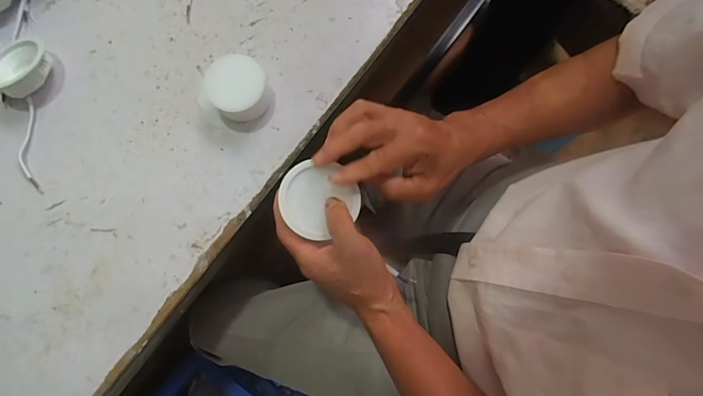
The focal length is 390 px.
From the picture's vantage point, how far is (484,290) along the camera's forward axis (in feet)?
1.113

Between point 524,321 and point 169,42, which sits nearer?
point 524,321

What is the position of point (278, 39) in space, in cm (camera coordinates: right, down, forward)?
(-8.4, -17.9, 43.6)

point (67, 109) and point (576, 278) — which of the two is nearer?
point (576, 278)

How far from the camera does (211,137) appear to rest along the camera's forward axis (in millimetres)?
407

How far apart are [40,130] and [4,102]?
55mm

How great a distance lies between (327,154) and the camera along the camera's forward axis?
1.104 feet

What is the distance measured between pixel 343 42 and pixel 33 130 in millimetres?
350

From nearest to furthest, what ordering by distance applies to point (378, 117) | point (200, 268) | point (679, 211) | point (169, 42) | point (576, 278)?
point (679, 211), point (576, 278), point (378, 117), point (200, 268), point (169, 42)

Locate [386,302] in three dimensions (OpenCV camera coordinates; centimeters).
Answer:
(2.8, 8.7, 33.0)

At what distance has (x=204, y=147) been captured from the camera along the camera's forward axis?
15.94 inches

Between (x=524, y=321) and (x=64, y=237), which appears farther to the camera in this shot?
(x=64, y=237)

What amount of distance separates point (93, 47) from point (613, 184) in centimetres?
52.3

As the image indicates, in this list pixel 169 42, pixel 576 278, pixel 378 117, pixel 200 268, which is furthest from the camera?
pixel 169 42

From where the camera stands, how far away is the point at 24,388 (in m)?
0.347

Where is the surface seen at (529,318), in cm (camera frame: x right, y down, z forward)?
(13.3, 9.1, 30.7)

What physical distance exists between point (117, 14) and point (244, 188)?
260 mm

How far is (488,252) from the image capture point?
0.341 metres

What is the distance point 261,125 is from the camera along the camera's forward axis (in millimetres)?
413

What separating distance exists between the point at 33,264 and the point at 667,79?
586 mm

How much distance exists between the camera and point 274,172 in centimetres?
40.5

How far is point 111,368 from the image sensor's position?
356mm

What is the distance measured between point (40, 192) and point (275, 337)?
307 millimetres
